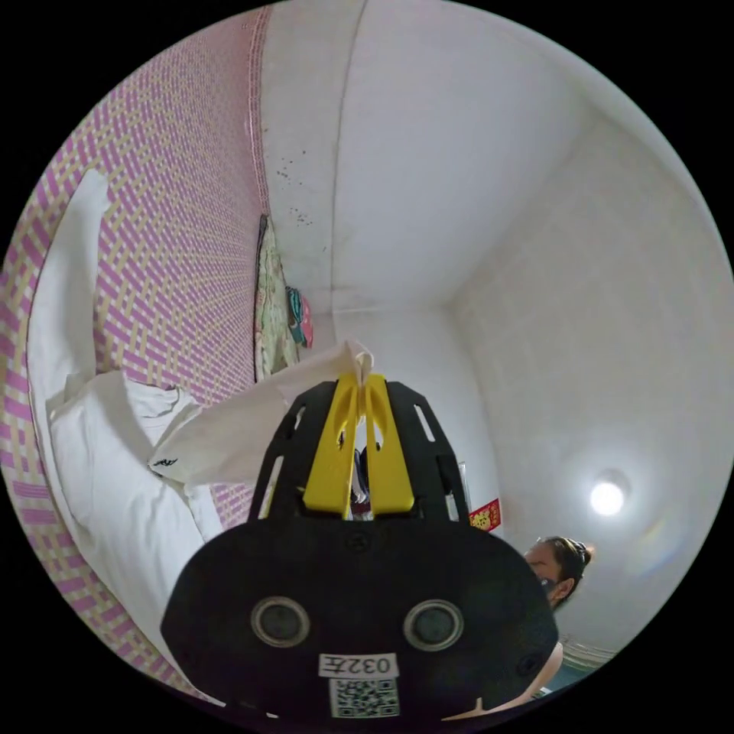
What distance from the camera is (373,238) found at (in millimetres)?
1900

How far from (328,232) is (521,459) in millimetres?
3646

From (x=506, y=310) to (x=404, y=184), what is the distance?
1907 mm

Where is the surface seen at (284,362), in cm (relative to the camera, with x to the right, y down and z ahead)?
(-71.3, -10.0, 170.7)

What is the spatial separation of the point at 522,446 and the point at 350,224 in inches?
132.74

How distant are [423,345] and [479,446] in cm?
179.6

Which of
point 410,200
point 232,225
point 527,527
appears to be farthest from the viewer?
point 527,527

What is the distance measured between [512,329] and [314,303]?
2.60 meters

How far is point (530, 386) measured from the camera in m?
2.22

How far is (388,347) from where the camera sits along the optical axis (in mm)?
3102

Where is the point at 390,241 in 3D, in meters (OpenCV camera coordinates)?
(0.205, -1.368, 1.968)

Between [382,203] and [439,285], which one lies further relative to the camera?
[439,285]

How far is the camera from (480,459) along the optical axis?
9.635ft

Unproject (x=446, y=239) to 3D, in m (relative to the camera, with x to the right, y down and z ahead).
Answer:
(0.833, -1.477, 2.011)

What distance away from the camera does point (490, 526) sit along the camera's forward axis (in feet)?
8.91

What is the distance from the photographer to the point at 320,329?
2970 millimetres

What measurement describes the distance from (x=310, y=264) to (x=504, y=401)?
3049 mm

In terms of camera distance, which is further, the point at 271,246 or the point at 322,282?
the point at 322,282

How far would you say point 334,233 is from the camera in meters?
1.76

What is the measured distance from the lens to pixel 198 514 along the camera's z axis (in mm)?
341

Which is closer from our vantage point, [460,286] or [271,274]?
[271,274]

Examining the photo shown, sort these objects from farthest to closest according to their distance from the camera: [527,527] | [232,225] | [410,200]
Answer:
[527,527]
[410,200]
[232,225]

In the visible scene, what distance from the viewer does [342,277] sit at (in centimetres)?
239.0
